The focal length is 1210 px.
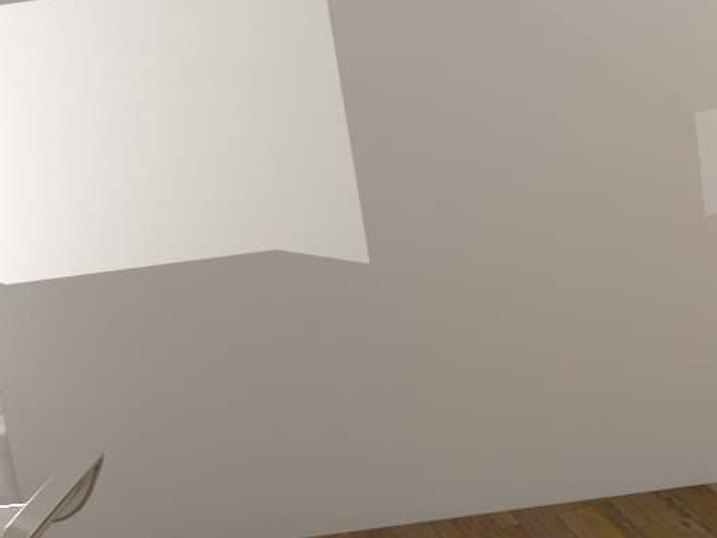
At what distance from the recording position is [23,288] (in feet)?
11.6

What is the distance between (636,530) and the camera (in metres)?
3.37

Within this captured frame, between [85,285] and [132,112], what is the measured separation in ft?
1.68

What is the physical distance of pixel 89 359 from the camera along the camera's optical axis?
3.56 m

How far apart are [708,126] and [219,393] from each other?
5.23ft

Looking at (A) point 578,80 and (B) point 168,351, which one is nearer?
(A) point 578,80

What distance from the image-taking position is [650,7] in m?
3.27

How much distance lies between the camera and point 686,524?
3.35m

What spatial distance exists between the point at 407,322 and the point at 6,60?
1311 millimetres

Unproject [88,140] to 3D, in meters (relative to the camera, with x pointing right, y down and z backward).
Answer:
(-0.74, -0.35, -3.42)

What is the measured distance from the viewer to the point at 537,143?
3.37 metres

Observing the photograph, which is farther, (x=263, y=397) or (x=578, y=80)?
(x=263, y=397)

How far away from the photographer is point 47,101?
11.1 ft

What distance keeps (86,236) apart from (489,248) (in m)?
1.13

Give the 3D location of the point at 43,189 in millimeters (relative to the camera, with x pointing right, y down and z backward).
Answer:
(-870, -221, -3455)

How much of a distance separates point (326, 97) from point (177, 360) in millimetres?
874

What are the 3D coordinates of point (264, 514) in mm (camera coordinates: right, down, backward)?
(-275, 728, -3656)

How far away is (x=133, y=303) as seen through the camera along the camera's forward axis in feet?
11.5

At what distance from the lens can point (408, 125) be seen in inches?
133

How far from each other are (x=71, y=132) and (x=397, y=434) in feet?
4.13
